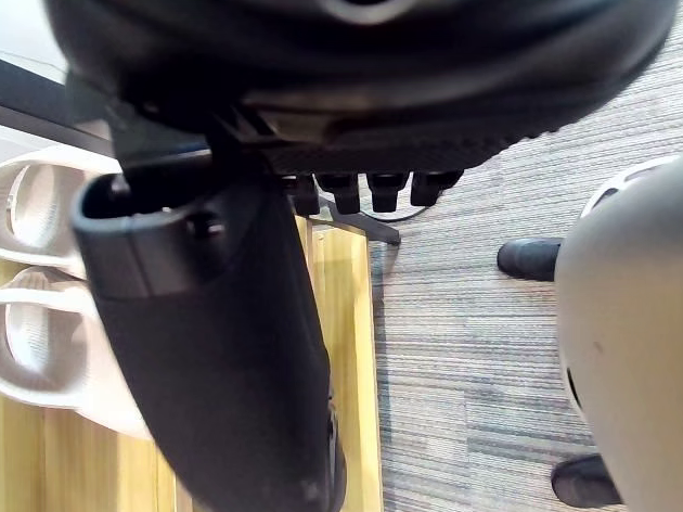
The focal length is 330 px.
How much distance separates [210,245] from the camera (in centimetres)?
5.1

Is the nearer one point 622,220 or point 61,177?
point 622,220

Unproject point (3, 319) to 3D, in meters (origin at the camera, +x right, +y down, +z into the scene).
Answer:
(-0.224, 0.042, 0.216)

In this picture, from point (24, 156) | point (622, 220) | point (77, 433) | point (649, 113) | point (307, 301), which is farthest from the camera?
point (649, 113)

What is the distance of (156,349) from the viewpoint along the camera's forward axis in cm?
5.3

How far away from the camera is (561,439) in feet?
1.545

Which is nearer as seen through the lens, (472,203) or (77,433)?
(77,433)

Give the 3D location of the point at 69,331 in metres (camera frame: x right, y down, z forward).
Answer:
(-0.191, 0.053, 0.231)

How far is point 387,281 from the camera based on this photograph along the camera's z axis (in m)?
0.623

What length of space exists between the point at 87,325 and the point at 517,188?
0.574 metres

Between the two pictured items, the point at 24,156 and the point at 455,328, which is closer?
the point at 24,156

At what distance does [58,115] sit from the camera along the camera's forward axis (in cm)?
15.9

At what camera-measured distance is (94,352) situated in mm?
220

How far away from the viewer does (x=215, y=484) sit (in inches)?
2.56

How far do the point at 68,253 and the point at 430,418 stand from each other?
560 mm

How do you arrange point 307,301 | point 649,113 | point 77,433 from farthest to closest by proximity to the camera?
point 649,113
point 77,433
point 307,301

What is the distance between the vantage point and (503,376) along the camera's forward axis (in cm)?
51.5

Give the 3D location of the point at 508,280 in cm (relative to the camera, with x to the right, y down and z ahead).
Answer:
(27.3, 4.0, 52.2)

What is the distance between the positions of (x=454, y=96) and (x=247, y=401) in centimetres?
6.6

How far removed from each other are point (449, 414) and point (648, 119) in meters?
0.543

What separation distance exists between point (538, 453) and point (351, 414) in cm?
29.0

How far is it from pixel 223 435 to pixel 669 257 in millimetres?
163

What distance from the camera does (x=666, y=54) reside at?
0.444m
